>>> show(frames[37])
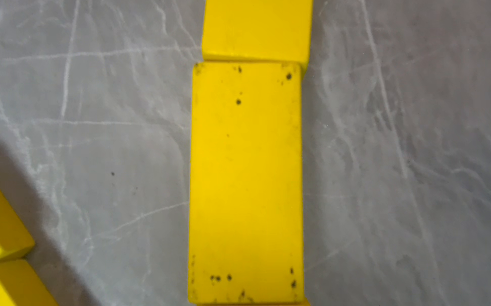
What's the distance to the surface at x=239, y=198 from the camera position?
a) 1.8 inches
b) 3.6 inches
b
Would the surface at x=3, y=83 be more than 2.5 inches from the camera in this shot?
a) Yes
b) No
a
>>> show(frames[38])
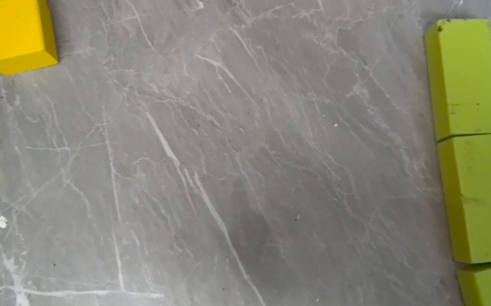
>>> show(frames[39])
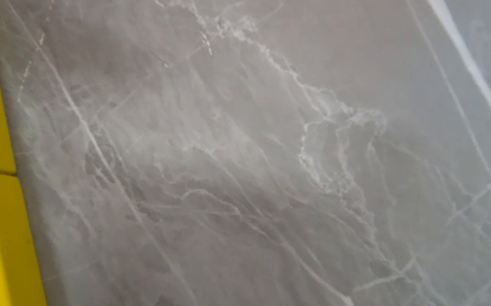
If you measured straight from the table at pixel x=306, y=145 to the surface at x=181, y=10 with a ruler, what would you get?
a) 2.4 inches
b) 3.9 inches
a
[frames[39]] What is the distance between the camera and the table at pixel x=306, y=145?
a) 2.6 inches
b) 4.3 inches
b
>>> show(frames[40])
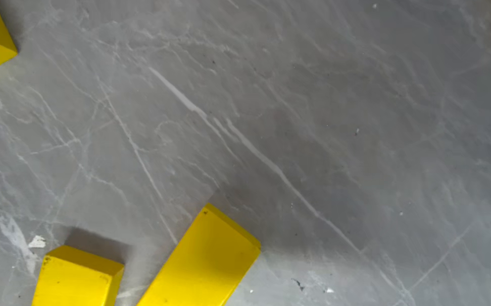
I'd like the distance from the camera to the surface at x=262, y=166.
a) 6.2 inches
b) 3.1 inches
a
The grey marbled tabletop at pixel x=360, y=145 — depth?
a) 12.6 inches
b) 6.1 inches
b
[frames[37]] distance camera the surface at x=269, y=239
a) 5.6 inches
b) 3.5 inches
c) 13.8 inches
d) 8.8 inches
b
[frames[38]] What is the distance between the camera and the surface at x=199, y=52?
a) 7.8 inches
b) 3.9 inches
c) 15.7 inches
a
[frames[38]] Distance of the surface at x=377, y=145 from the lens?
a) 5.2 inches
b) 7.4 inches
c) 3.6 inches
b
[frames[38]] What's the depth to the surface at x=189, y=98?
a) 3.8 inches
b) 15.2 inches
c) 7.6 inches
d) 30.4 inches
c
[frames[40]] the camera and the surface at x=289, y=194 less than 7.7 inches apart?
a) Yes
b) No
a
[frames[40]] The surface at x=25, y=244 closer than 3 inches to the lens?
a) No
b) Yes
a
